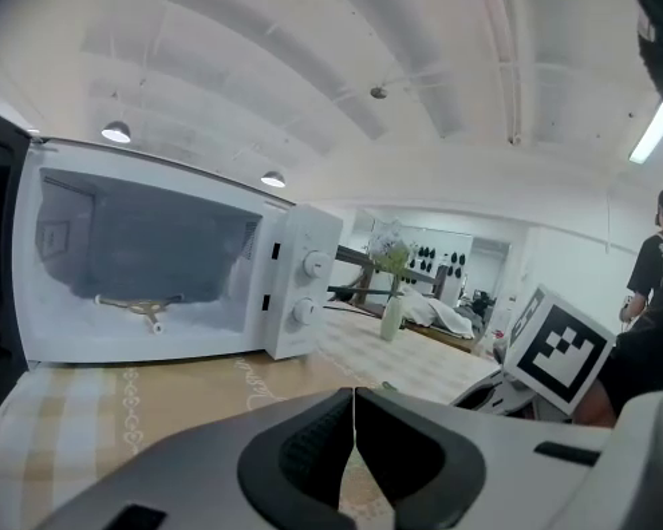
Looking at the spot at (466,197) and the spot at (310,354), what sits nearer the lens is the spot at (310,354).
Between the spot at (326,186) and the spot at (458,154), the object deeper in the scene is the spot at (326,186).
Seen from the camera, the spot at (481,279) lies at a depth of 3.82 m.
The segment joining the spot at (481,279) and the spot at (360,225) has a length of 3.10 m.
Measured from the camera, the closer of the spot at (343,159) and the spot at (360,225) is the spot at (343,159).
